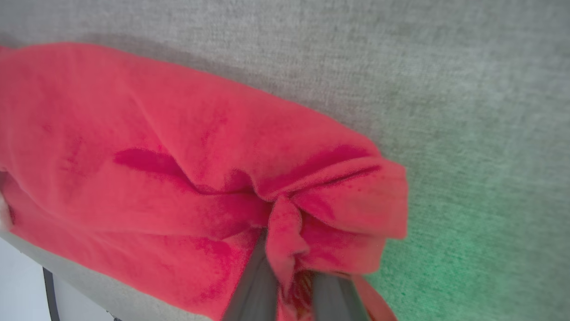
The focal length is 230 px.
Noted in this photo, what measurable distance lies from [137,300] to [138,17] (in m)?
0.18

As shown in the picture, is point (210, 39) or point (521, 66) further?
point (210, 39)

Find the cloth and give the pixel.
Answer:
[281, 219]

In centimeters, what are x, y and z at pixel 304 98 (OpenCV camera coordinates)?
(0.7, -2.2, 8.2)

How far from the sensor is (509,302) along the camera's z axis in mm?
71

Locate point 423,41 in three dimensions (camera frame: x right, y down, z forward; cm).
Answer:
(4.2, -3.5, 6.7)

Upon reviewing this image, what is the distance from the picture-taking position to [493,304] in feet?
0.24

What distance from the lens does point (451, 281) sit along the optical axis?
76 mm

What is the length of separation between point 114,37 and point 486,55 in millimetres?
149

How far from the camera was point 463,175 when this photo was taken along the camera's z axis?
0.07m

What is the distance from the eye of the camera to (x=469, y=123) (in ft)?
0.22

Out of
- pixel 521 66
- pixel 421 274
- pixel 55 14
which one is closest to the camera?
pixel 521 66

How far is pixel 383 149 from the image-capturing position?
0.248 feet

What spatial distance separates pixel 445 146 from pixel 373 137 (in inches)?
0.85

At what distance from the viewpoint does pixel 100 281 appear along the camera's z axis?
17.4 centimetres

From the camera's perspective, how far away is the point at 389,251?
82mm

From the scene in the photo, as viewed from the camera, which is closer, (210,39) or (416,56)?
(416,56)
